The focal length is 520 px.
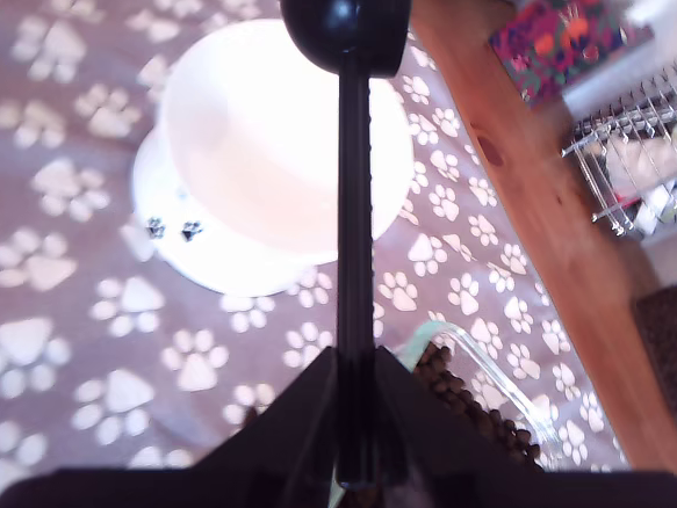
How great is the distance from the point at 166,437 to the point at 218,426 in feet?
0.083

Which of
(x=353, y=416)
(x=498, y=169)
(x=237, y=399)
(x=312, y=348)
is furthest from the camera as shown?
(x=498, y=169)

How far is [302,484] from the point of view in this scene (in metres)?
0.088

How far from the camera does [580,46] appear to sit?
1.800 feet

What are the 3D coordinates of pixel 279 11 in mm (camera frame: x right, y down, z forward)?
(-46, -188, 408)

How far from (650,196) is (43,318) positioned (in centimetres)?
56.2

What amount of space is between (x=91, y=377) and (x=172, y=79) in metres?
0.140

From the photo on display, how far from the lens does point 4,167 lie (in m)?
0.247

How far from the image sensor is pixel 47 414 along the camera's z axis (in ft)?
0.720

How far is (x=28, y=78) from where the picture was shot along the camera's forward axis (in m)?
0.269

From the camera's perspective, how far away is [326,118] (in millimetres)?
287

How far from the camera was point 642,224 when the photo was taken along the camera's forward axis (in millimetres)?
572

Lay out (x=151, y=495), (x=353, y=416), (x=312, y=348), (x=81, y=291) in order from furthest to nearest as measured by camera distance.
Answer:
(x=312, y=348) > (x=81, y=291) > (x=353, y=416) > (x=151, y=495)

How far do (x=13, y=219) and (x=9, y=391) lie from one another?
0.077 m

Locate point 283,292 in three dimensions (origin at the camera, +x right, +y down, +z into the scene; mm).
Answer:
(-32, 23, 309)

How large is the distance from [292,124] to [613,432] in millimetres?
370

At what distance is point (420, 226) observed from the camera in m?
0.405

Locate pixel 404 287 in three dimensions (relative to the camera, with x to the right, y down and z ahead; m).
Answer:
(0.046, 0.023, 0.366)

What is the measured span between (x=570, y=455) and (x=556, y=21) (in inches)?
16.96

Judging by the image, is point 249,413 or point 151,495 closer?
point 151,495

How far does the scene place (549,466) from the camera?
14.82 inches

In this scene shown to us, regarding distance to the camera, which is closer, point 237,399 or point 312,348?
point 237,399

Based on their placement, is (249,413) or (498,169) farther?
(498,169)
